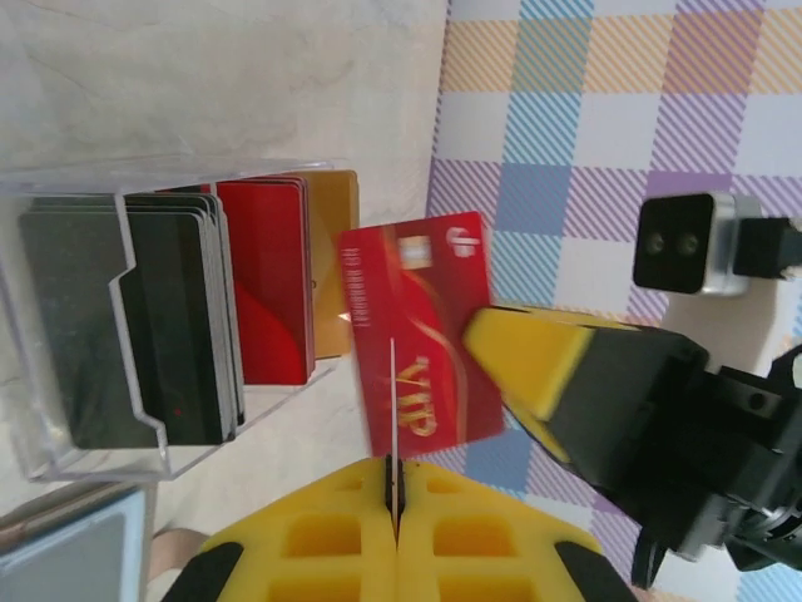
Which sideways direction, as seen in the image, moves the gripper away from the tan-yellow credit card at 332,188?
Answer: Right
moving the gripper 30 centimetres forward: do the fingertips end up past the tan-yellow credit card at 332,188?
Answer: Yes
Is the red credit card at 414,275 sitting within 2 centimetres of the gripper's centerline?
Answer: Yes
